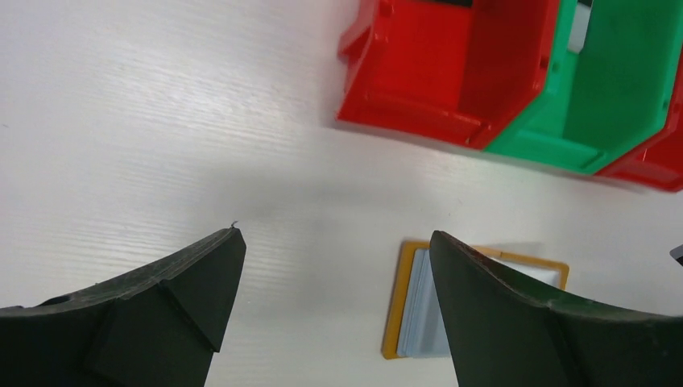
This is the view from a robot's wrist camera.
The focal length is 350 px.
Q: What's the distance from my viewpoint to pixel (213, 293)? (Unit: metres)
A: approximately 0.117 metres
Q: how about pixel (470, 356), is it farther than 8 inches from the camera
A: no
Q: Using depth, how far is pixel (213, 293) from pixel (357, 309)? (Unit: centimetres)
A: approximately 18.9 centimetres
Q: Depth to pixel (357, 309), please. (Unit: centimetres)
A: approximately 28.8 centimetres
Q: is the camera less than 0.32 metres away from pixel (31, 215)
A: yes
